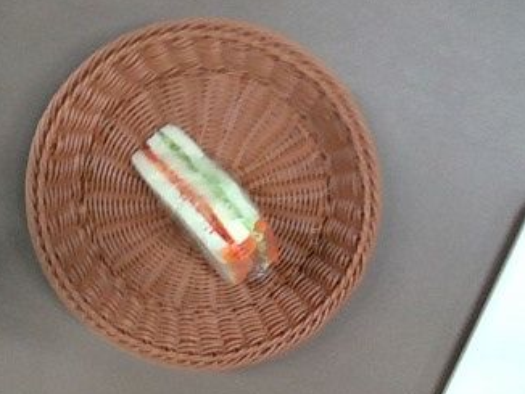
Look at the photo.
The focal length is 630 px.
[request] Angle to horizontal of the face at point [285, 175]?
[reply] 3°
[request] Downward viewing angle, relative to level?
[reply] 80°
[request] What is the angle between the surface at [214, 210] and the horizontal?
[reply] 49°
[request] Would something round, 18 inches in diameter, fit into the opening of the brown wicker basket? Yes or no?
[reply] no
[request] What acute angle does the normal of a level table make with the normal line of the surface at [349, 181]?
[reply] 60°
